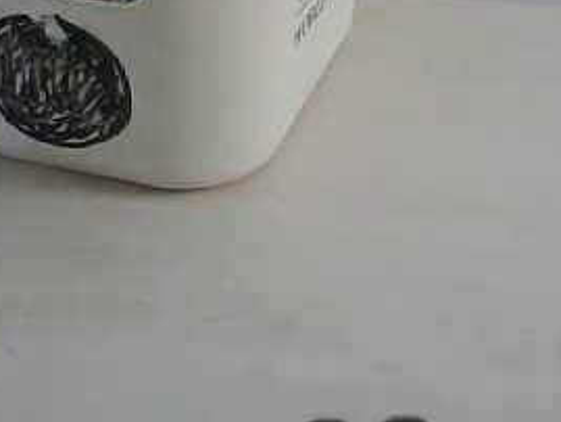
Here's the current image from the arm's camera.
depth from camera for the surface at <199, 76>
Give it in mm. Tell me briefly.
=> The surface at <199, 76> appears at a camera distance of 427 millimeters.
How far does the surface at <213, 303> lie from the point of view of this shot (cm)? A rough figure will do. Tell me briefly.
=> The surface at <213, 303> sits 41 centimeters from the camera.
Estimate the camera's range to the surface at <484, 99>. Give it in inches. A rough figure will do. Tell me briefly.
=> The surface at <484, 99> has a depth from the camera of 22 inches.
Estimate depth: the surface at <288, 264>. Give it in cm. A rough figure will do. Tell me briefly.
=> Seen from the camera, the surface at <288, 264> lies at a depth of 43 centimeters.
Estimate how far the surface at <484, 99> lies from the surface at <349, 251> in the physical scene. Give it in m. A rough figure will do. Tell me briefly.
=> A string stretched from the surface at <349, 251> to the surface at <484, 99> would measure 0.16 meters.
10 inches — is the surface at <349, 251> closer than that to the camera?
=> no
